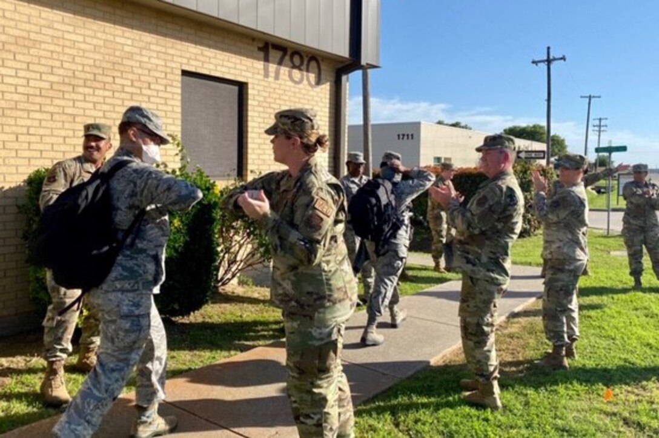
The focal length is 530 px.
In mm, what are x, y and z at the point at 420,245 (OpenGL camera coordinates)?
(2445, -715, -14125)

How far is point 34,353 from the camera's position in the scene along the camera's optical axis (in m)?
4.80

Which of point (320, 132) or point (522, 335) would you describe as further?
point (522, 335)

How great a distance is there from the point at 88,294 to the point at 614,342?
522cm

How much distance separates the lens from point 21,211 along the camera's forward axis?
16.8ft

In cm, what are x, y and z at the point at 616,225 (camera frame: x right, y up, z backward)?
(1102, -26, -2020)

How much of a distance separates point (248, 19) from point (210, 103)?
1.22 m

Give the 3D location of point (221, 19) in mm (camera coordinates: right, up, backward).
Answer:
(-1363, 2526, -6676)

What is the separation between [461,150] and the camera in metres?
48.8

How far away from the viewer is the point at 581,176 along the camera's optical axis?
5039 millimetres

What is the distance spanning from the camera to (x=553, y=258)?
501 centimetres

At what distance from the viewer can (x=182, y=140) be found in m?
6.89

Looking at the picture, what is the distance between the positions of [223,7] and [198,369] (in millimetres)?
4503

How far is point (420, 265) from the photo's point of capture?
1063cm

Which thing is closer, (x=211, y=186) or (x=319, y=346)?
(x=319, y=346)

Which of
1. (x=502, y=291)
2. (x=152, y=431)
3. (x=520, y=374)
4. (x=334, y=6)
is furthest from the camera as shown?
(x=334, y=6)

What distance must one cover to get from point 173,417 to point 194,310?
224 cm

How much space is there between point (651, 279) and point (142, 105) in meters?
8.73

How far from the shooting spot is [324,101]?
29.1 ft

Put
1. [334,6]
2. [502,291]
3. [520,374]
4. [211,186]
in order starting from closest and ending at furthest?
[502,291]
[520,374]
[211,186]
[334,6]

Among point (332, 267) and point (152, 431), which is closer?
point (332, 267)

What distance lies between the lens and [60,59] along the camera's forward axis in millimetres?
5391

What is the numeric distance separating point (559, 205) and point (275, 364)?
3079 millimetres
